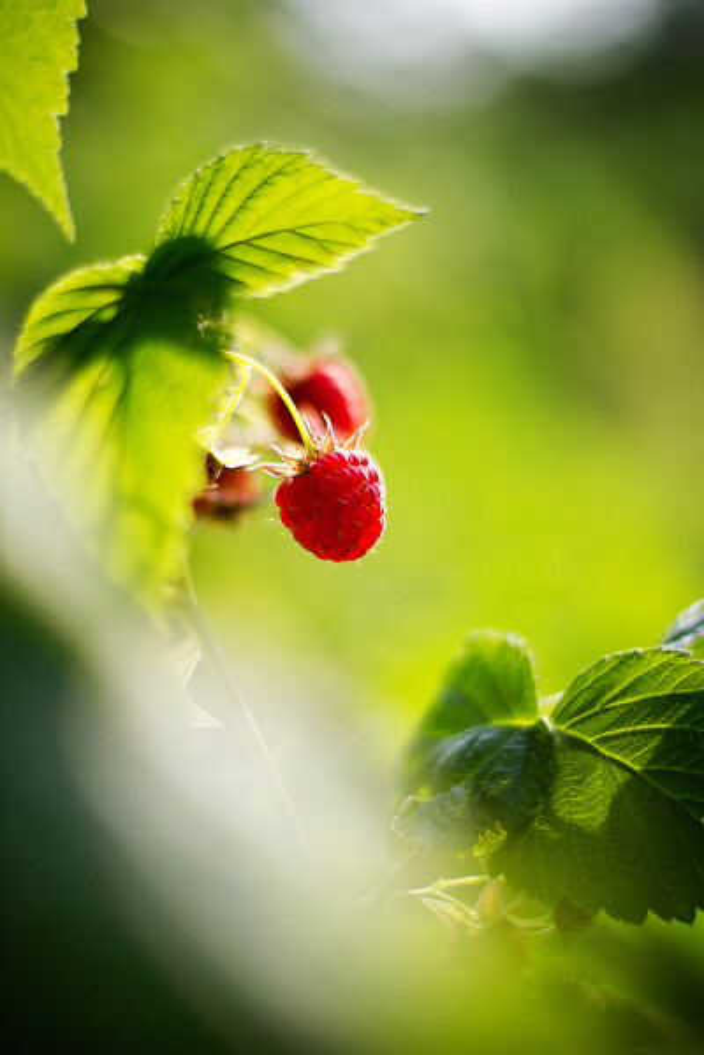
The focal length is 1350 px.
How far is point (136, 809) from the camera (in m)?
0.311
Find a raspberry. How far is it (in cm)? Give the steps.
Pixel: (333, 503)
Endpoints: (328, 451), (338, 560)
Size in the image = sqrt((338 - 328)^2 + (560 - 451)^2) = 109 px
Physical size: about 1.8 cm
Distance from the camera = focal length * physical size / size in the image = 1350 * 1.8 / 109 = 22.3 cm
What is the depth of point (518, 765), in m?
0.219
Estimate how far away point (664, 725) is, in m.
0.218
